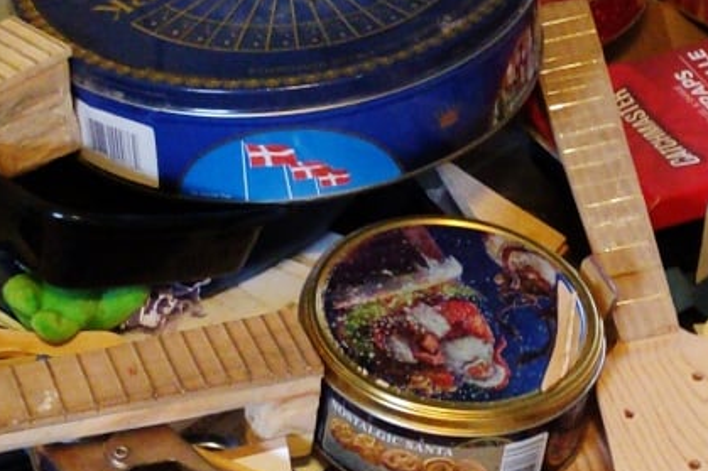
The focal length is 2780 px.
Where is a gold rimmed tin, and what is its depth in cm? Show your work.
Pixel: (448, 358)
Edges: (316, 267), (571, 446)
Apparent span = sqrt((571 - 316)^2 + (446 - 267)^2) = 312 px
True span ≈ 12.5 cm
Distance from the camera = focal length * true span / apparent span = 2780 * 12.5 / 312 = 111.4 cm
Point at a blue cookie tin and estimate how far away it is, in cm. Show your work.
Pixel: (284, 9)
Edges: (17, 9), (536, 2)
Apparent span = sqrt((536 - 17)^2 + (9 - 2)^2) = 519 px
True span ≈ 22.1 cm
Distance from the camera = focal length * true span / apparent span = 2780 * 22.1 / 519 = 118.4 cm
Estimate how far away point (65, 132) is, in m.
1.170
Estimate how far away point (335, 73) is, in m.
1.136
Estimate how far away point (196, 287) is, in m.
1.186
